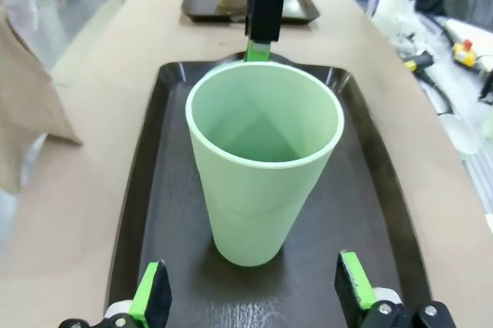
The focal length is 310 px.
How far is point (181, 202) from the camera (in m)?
0.316
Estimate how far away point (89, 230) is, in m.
0.295
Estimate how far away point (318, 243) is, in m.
0.290
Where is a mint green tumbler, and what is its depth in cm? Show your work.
Location: (266, 121)
Edge pixels: (209, 219), (291, 67)
Apparent size = sqrt((291 - 209)^2 + (219 - 67)^2) = 173 px
Physical size: about 12.0 cm
Depth = focal length * physical size / apparent size = 310 * 12.0 / 173 = 21.5 cm
